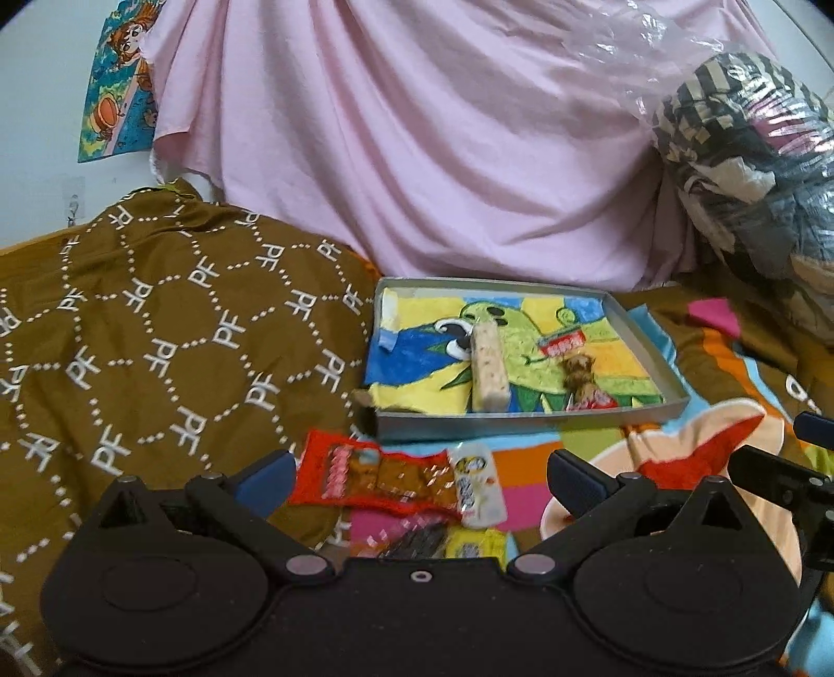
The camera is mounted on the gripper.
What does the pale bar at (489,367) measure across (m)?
Roughly 0.033 m.
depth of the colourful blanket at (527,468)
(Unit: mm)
Roughly 337 mm.
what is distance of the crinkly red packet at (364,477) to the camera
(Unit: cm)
Roughly 30.0 cm.
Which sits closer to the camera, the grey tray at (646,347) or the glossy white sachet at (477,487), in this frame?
The glossy white sachet.
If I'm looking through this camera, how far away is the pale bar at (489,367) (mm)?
Roughly 379 mm.
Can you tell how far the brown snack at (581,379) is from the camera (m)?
Roughly 0.397 m.
